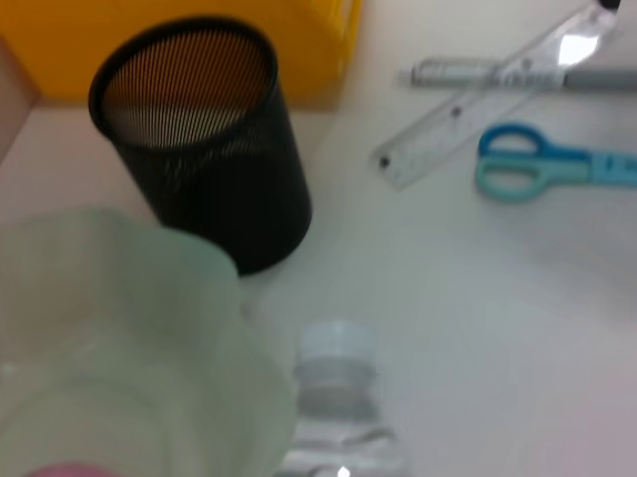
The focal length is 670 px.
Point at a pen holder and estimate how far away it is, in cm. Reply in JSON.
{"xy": [206, 144], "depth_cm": 26.4}
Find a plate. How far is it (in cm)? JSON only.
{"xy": [95, 333], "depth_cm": 33.1}
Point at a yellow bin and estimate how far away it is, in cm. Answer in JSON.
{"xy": [173, 1], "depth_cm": 35.8}
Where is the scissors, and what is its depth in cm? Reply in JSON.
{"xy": [560, 162], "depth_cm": 34.5}
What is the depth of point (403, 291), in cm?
32.6
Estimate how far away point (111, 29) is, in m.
0.383
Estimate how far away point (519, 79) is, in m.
0.383
